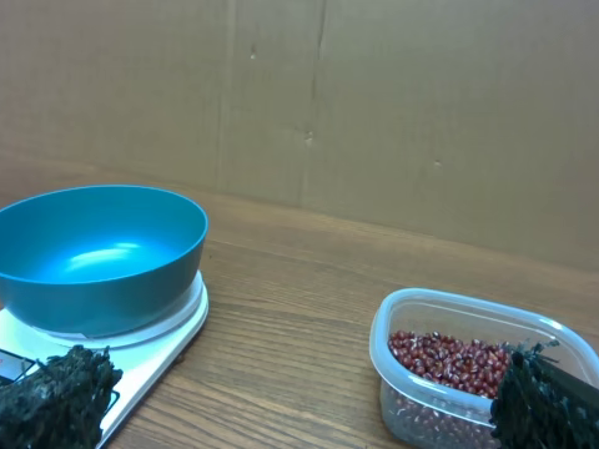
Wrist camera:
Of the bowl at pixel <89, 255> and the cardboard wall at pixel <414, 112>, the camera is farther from the cardboard wall.
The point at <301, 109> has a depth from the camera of 59.9 cm.
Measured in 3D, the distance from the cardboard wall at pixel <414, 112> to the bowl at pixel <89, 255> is 43.7 cm.
